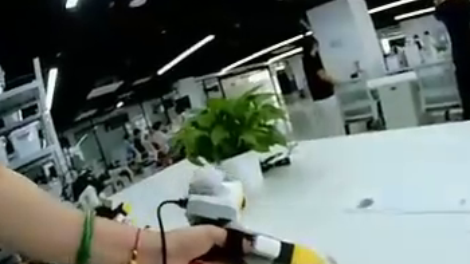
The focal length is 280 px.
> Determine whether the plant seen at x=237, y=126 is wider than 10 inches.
no
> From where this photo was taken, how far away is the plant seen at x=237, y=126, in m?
0.846 meters
